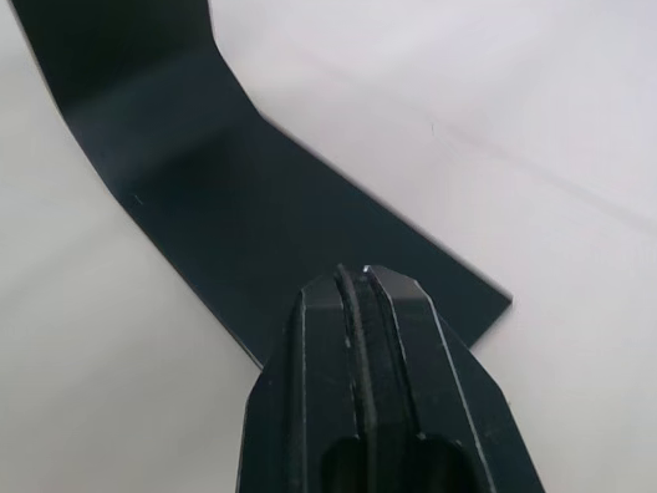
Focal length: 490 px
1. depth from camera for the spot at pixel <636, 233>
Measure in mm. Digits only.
131
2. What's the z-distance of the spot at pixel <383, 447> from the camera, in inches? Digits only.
2.3
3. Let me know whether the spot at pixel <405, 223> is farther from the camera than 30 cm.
nope
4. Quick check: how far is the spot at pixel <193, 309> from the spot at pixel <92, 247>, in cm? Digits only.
3.4
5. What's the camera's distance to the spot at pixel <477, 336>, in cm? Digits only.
10.8
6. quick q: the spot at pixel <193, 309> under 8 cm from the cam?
nope
